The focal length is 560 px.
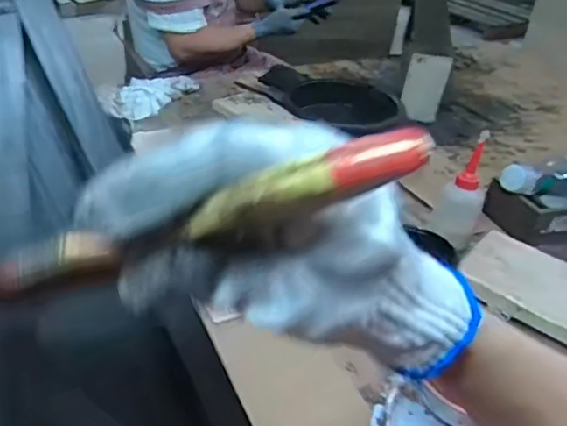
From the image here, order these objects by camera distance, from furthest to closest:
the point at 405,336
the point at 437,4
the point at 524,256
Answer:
the point at 437,4
the point at 524,256
the point at 405,336

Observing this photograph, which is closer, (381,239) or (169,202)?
(169,202)

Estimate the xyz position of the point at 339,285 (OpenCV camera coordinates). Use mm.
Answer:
(17, 23, 185)

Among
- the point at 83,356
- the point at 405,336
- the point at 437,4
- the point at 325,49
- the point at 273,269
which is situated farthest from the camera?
the point at 325,49

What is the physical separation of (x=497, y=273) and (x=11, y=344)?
0.645m

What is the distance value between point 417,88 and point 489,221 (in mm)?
346

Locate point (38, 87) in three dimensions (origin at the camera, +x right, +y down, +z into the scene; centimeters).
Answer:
(-13.4, -6.9, 29.1)

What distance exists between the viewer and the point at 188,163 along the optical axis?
161mm

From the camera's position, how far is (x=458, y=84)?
1365 millimetres

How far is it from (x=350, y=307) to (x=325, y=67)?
128.3cm

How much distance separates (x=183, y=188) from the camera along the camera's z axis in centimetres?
16.1

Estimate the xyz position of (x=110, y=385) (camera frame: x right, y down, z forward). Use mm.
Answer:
(-88, 88, 276)

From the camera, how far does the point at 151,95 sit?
3.757ft

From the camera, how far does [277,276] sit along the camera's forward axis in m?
0.180

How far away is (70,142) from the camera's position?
0.296 m

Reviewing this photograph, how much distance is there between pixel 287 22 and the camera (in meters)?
1.397

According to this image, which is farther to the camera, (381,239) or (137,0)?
(137,0)

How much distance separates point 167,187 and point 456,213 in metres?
0.699

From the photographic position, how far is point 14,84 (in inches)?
10.95

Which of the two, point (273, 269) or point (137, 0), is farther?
point (137, 0)

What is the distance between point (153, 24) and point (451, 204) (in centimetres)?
90.8

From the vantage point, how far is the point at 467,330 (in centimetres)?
22.5

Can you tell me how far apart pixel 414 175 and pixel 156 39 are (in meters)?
0.791
